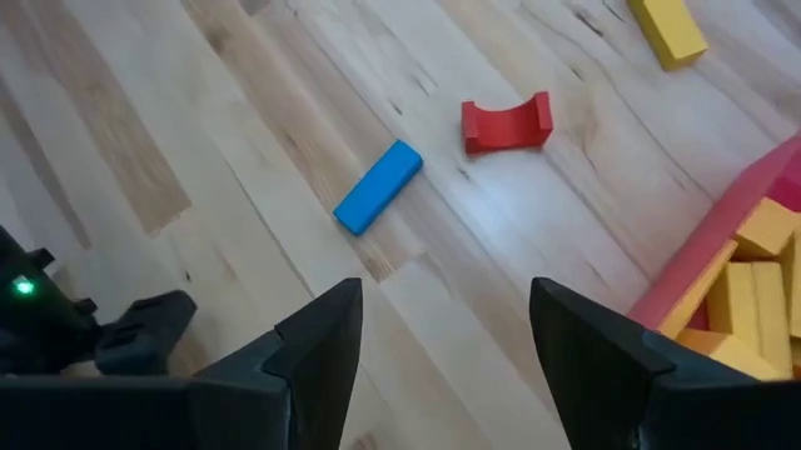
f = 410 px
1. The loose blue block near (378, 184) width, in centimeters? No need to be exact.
3 centimeters.
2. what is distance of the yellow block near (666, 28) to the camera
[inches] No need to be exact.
12 inches.
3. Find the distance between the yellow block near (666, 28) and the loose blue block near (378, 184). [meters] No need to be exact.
0.24 meters.
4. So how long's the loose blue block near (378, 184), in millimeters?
76 millimeters.
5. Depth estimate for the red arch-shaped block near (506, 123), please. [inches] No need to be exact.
12 inches.
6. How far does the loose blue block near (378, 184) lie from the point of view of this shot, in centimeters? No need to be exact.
30 centimeters.
